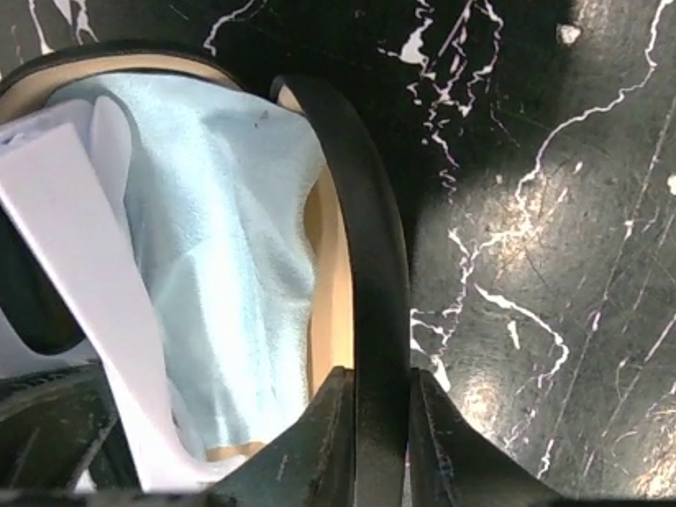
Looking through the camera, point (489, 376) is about 0.205 metres away.
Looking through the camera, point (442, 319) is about 0.197 metres away.
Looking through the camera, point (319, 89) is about 0.135 metres away.
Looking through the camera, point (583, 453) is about 0.213 metres away.
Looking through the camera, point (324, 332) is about 0.167 metres away.
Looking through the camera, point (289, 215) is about 0.155 metres away.
